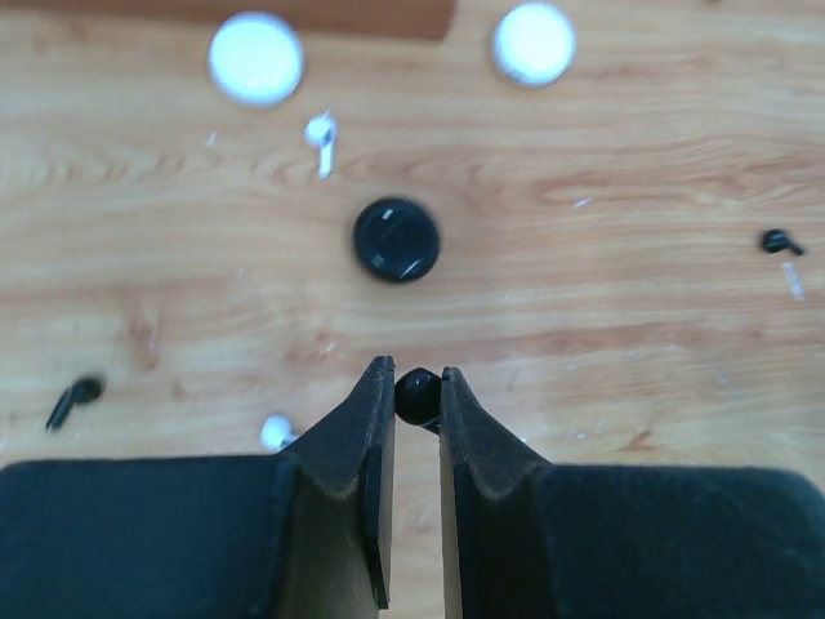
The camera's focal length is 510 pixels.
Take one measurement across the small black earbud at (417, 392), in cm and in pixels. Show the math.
True span ≈ 1.8 cm
Opposite edges: (416, 425), (418, 368)
Span in pixels = √((418 - 416)² + (425 - 368)²) = 57 px
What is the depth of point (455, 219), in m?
0.30
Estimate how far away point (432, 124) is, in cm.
30.5
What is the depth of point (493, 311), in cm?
29.4
